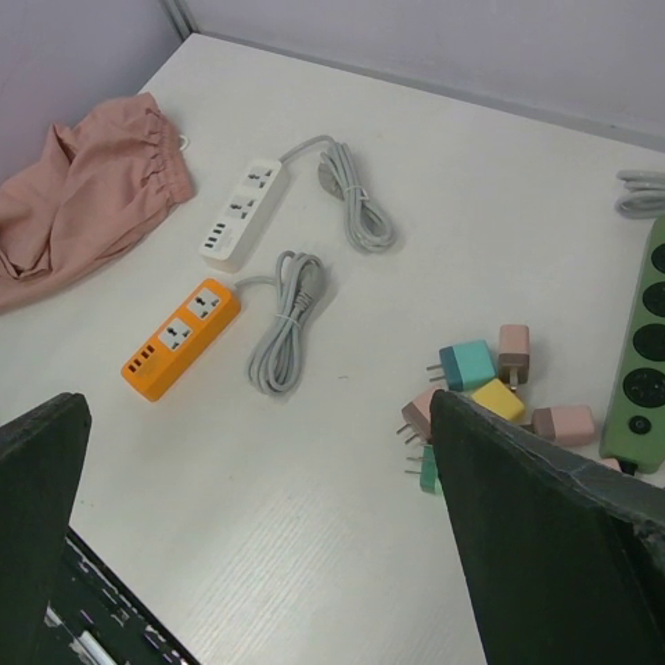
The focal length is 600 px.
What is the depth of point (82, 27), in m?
0.926
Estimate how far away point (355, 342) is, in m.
0.655
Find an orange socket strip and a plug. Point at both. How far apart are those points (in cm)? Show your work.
Orange socket strip: pixel (193, 326), depth ≈ 70.0 cm
Plug: pixel (516, 333), depth ≈ 55.8 cm
Offset in the image plane ≈ 31.7 cm
Depth offset = 70.0 − 55.8 = 14.2 cm
Total distance = √(offset in the image plane² + depth offset²) = √(31.7² + 14.2²) = 34.7 cm
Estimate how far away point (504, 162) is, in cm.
69.6
